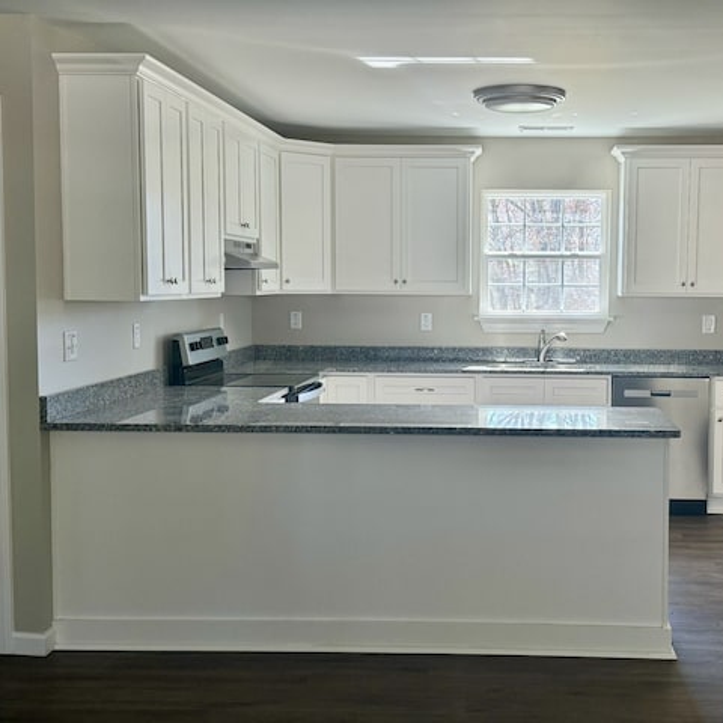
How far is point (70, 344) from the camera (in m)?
3.59
